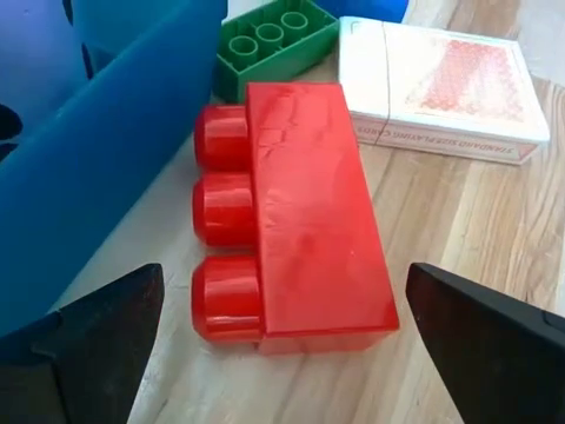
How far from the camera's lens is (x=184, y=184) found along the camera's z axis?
6.19 inches

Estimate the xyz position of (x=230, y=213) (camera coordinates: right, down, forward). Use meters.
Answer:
(-0.017, 0.001, 0.122)

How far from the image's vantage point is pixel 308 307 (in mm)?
106

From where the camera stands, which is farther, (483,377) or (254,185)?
(254,185)

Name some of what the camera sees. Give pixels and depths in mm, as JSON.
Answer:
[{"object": "dark green brick", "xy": [272, 42], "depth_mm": 175}, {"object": "pink-backed card box", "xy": [443, 87], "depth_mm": 176}]

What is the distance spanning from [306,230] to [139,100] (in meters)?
0.064

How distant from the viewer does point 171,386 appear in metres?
0.119

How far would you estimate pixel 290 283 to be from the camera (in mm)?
109

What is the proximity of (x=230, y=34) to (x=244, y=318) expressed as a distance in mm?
133

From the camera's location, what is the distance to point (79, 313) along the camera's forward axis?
0.070 meters

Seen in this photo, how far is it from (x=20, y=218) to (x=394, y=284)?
4.88 inches

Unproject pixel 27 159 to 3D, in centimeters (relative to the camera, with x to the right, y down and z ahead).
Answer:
(-5.6, -1.1, 7.9)

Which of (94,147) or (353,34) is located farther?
(353,34)

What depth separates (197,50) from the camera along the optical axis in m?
0.133

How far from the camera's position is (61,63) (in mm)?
111

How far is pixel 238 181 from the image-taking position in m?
0.126

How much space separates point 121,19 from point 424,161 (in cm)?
15.5

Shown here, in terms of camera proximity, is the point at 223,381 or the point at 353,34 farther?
the point at 353,34
